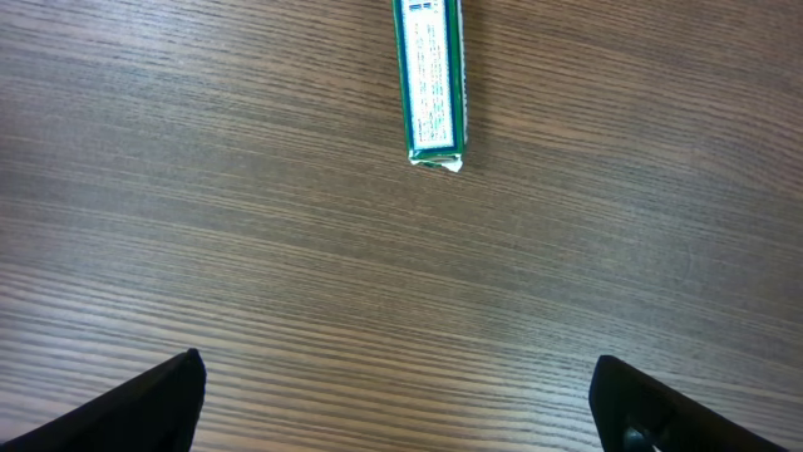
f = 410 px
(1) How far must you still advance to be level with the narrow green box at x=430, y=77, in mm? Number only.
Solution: 113
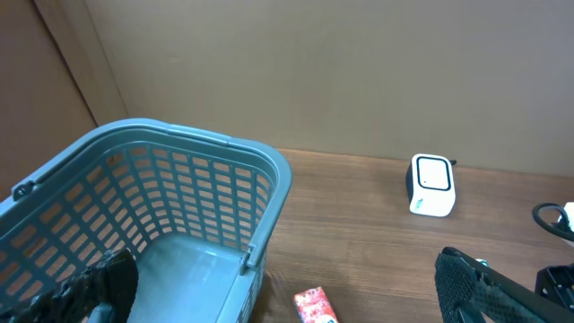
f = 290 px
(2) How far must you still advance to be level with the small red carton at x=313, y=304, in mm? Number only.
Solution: 259
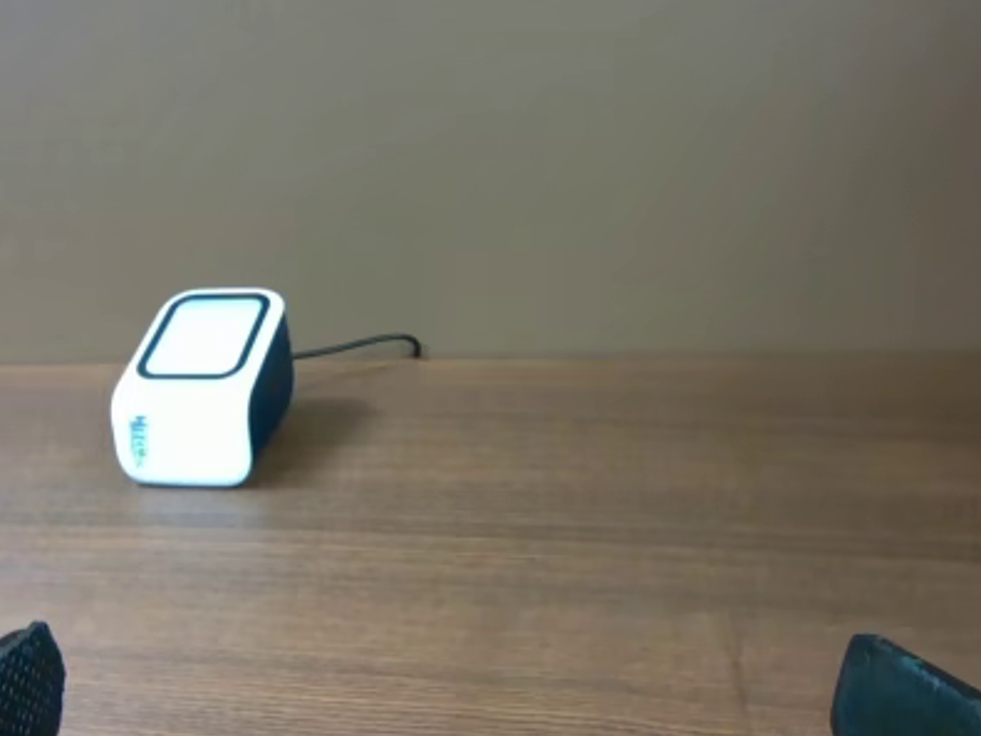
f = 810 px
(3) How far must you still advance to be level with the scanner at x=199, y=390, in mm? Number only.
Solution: 356
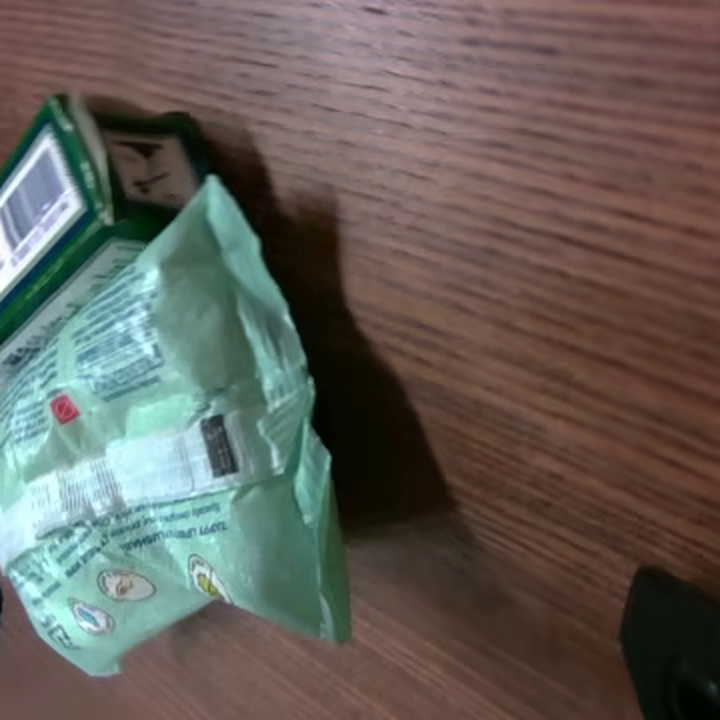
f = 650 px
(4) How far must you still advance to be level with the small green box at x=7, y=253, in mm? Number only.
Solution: 57
